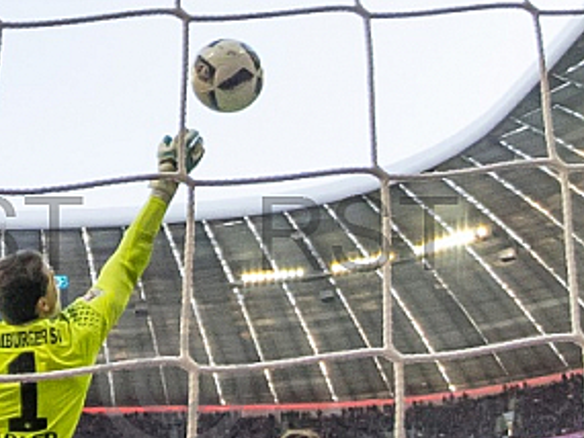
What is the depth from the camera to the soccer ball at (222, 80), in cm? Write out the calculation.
Opposite edges: (189, 76), (264, 76)
True span parallel to the image plane ≈ 29.9 cm
Apparent span = 264 − 189 = 75 px
Focal length ≈ 1100 px
Distance from the camera = focal length × true span / apparent span = 1100 × 29.9 / 75 = 438.5 cm
